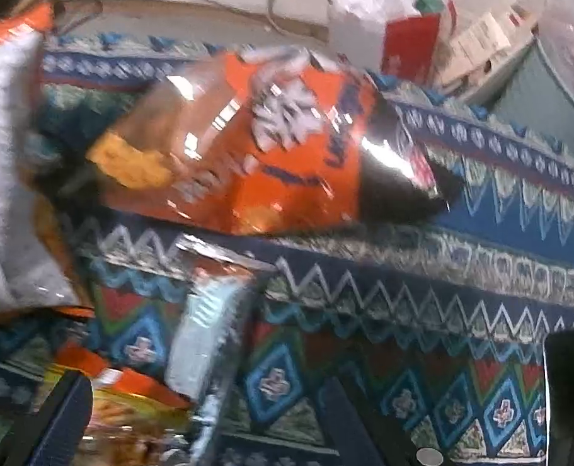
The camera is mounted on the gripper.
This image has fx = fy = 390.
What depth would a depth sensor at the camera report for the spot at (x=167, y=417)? ~138 mm
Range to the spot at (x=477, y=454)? ~180 mm
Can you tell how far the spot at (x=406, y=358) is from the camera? ~197 mm
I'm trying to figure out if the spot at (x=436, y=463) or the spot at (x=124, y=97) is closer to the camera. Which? the spot at (x=436, y=463)
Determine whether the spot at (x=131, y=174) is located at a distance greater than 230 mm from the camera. no
